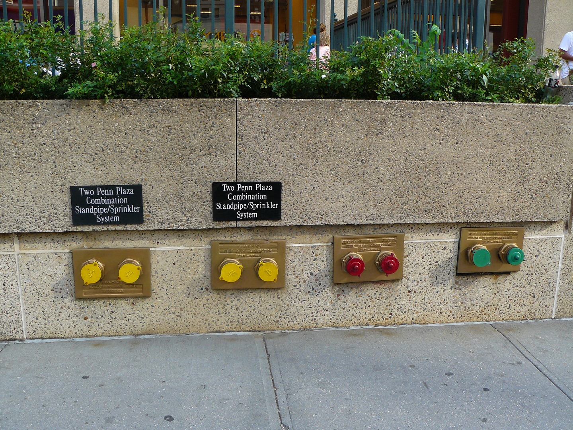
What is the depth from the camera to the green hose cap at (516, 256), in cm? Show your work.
Edge pixels: (515, 247), (515, 265)
Actual size across the view ~ 12.9 cm
Size in pixels = 265 - 247 = 18 px
Focal length ~ 480 px
Depth = focal length * actual size / size in pixels = 480 * 12.9 / 18 = 344.0 cm
